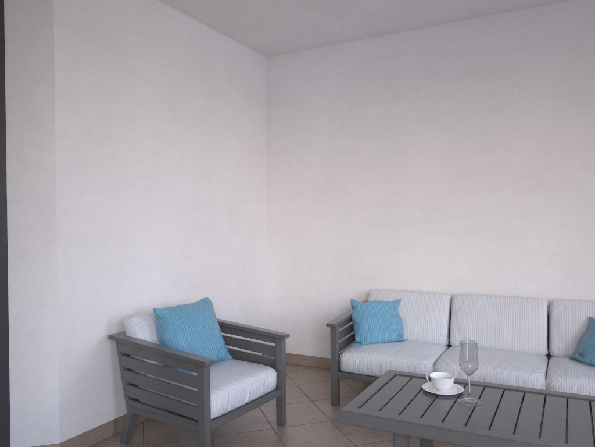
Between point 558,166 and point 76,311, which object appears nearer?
point 76,311

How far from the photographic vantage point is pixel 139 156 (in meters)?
3.46

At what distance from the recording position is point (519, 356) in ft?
11.3

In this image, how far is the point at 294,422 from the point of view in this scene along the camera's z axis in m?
3.41

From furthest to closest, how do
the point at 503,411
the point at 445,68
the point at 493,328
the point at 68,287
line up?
the point at 445,68
the point at 493,328
the point at 68,287
the point at 503,411

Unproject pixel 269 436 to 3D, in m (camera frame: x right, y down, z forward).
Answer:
(-0.17, 1.32, 3.20)

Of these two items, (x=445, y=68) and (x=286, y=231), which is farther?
(x=286, y=231)

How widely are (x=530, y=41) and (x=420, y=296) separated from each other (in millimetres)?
2088

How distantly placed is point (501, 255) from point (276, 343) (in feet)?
6.14

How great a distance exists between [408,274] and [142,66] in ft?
8.52

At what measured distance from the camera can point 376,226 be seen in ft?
14.5

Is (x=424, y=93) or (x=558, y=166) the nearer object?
(x=558, y=166)

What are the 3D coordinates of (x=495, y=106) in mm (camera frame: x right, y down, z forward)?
(1524, -899, 3958)

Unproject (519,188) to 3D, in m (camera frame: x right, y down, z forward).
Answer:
(1.67, -0.26, 3.89)

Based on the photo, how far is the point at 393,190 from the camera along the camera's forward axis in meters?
4.34

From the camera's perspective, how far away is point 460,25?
160 inches

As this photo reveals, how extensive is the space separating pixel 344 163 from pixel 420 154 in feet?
2.22

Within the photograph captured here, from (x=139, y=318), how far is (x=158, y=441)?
29.9 inches

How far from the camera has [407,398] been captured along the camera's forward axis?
250cm

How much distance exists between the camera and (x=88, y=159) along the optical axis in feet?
10.1

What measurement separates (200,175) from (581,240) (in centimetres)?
286

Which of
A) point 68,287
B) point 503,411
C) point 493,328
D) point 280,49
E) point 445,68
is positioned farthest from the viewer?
point 280,49

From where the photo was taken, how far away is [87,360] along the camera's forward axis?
3.08 metres
